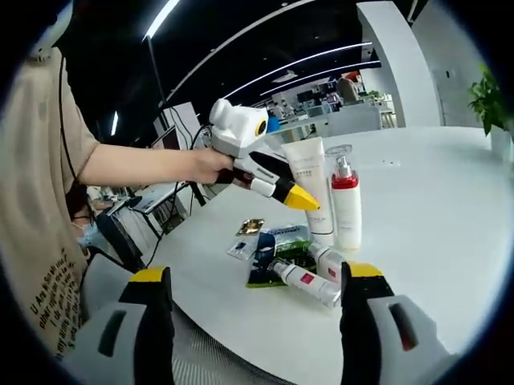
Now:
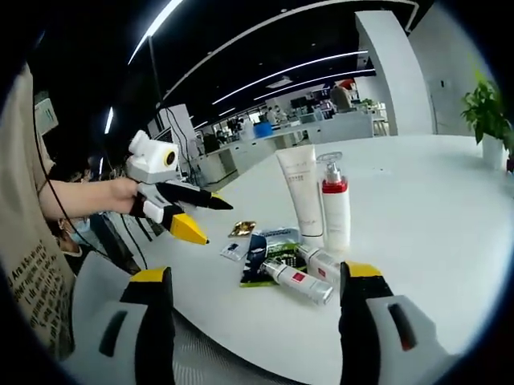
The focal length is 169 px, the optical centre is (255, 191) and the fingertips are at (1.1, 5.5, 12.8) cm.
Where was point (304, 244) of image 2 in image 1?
[314, 242]
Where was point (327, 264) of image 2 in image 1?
[337, 263]
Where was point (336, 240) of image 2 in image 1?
[346, 238]
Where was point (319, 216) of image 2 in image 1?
[329, 213]
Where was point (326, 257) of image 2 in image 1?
[337, 256]
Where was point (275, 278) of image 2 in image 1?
[284, 279]
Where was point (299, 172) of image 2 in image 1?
[308, 167]
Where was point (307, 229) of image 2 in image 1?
[317, 227]
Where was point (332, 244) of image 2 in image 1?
[342, 242]
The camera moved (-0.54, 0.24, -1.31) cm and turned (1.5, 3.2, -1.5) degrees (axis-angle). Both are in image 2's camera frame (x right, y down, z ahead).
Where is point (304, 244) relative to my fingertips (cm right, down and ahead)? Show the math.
Same point in image 1: (314, 242)
Lens distortion: small
Without the rotation = (314, 242) rotated by (-1.5, -3.2, 1.5) degrees = (303, 247)
Parallax in y = 247 - 244 = 3 px, too small to triangulate
Depth: about 30.0 cm
Right of the camera: about 9.3 cm
Down from the camera: about 10.0 cm
Offset = (right, down, depth) - fingertips = (9.3, 10.0, 30.0) - (1.1, 5.5, 12.8) = (8.2, 4.5, 17.2) cm
Would the fingertips close on that exact spot? no
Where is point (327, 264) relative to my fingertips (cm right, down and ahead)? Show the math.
Same point in image 1: (337, 263)
Lens distortion: too large to triangulate
Depth: about 21.3 cm
Right of the camera: about 10.3 cm
Down from the camera: about 10.5 cm
Offset = (right, down, depth) - fingertips = (10.3, 10.5, 21.3) - (1.1, 5.5, 12.8) = (9.2, 5.0, 8.5) cm
Would the fingertips close on that exact spot? no
